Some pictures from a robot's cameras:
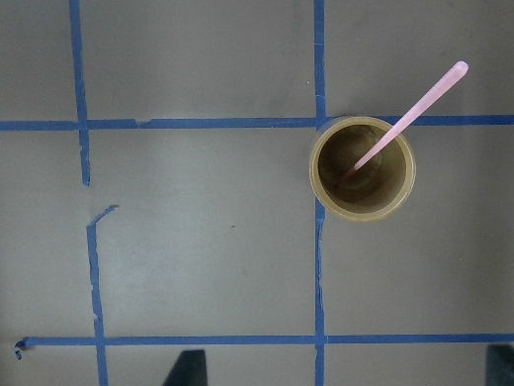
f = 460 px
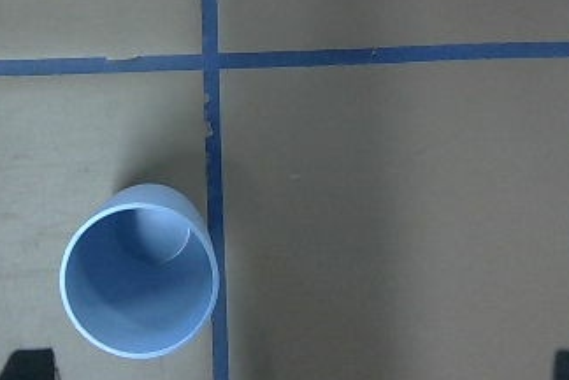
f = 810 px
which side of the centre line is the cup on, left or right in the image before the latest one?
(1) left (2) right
(2) right
